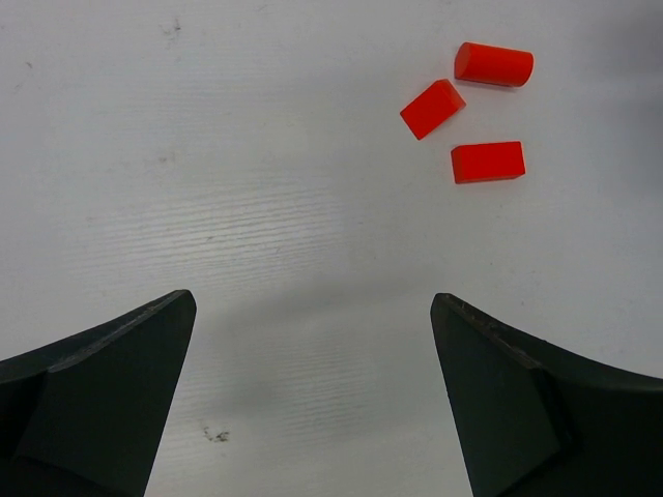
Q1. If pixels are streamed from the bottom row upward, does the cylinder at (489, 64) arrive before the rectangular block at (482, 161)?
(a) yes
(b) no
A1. b

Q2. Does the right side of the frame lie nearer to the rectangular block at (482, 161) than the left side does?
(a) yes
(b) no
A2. a

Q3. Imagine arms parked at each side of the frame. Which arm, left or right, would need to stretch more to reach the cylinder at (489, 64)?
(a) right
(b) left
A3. b

